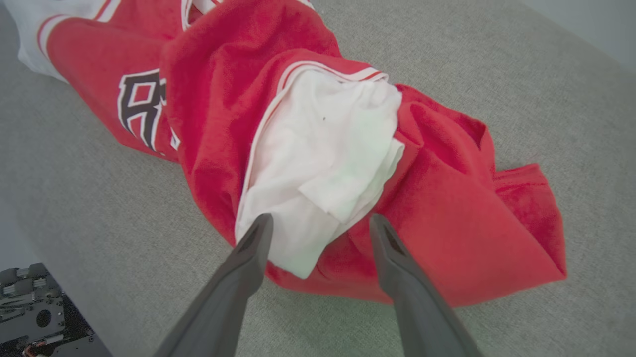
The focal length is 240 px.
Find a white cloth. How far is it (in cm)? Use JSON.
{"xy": [328, 151], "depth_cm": 11.0}
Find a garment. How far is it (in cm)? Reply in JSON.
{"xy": [180, 72], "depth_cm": 11.7}
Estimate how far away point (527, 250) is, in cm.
9.9
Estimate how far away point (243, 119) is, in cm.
12.3
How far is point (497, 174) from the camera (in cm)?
14.8
